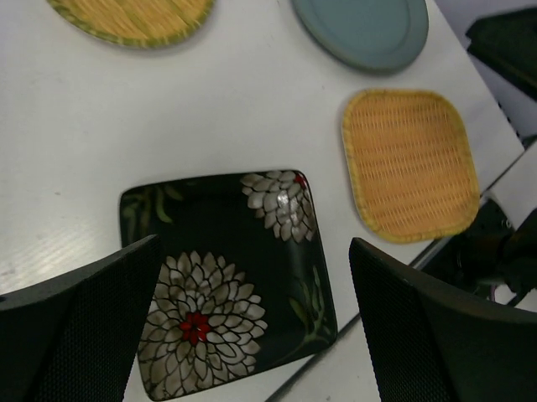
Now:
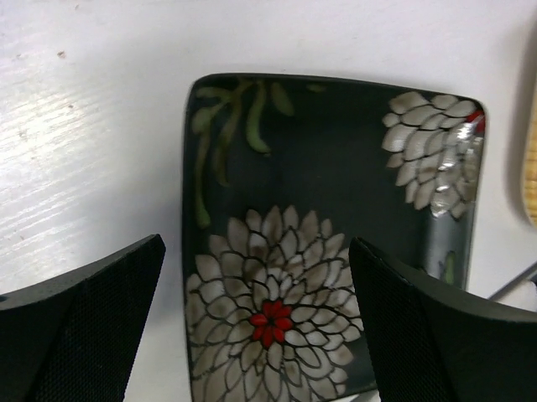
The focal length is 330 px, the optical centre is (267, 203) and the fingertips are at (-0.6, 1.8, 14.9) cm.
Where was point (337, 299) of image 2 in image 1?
[240, 307]
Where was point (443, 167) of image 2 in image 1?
[292, 211]
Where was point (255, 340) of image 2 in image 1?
[185, 340]
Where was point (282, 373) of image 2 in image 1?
[207, 362]
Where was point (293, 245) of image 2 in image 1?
[200, 275]
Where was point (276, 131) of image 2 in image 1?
[176, 209]
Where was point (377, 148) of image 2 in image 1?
[245, 208]
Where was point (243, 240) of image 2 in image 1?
[166, 275]
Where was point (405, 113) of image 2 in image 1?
[254, 185]
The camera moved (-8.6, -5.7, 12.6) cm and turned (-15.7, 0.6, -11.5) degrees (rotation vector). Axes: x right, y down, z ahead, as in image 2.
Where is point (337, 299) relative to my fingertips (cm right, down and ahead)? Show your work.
In image 1: (240, 307)
Lens distortion: small
Corrected for the turn = (240, 307) rotated by (15.7, -0.6, 11.5) degrees = (227, 207)
Shift in x = 227 - 337 = -110 px
Pixels from centre = 227 - 267 = -40 px
Depth = (focal length * move right - pixels from centre * move ahead) / shift = (330 * (-8.6) - (-40) * 12.6) / (-110) = (-2838 - (-504)) / (-110) = -2334 / (-110) = 21.2 cm
Right of the camera = (x - centre x) * depth / focal length = (337 - 267) * 21.2 / 330 = 4.5 cm
Down from the camera = (y - centre y) * depth / focal length = (299 - 203) * 21.2 / 330 = 6.2 cm
From the fingertips = (right, down, depth) - fingertips = (4.5, 6.2, 21.2) - (-0.6, 1.8, 14.9) = (5.1, 4.4, 6.3) cm
If I closed now, would that point be between the fingertips? no
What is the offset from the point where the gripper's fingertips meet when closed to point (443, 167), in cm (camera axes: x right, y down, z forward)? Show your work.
In image 1: (292, 211)
Lens distortion: small
Corrected for the turn = (292, 211) rotated by (15.7, -0.6, 11.5) degrees = (296, 124)
Shift in x = 296 - 443 = -147 px
Pixels from centre = 296 - 267 = 29 px
Depth = (focal length * move right - pixels from centre * move ahead) / shift = (330 * (-8.6) - 29 * 12.6) / (-147) = (-2838 - 365.4) / (-147) = -3203.4 / (-147) = 21.8 cm
Right of the camera ≈ 11.8 cm
Down from the camera ≈ -2.4 cm
From the fingertips = (right, down, depth) - fingertips = (11.8, -2.4, 21.8) - (-0.6, 1.8, 14.9) = (12.4, -4.2, 6.9) cm
If I closed now, would that point be between the fingertips? no
